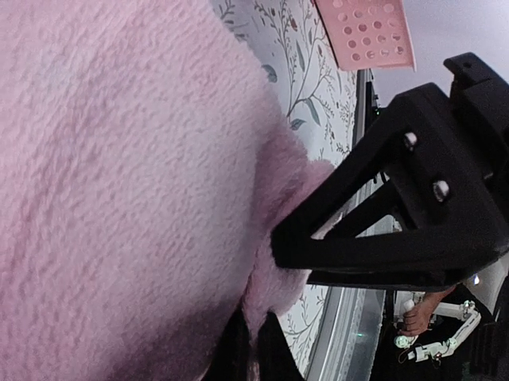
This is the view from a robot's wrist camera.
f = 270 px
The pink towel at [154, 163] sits 6.9 centimeters from the gripper's fingertips.
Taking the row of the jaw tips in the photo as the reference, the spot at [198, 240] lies above it.
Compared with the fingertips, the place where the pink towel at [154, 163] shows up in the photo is higher.
